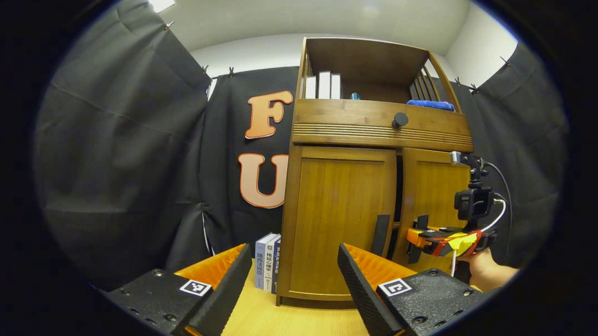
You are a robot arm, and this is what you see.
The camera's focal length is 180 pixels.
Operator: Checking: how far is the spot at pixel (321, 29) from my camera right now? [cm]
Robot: It's roughly 141.6 cm from the lens.
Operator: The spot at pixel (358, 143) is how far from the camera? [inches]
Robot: 16.5 in from the camera.
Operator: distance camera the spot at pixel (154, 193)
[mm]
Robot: 580 mm, roughly.
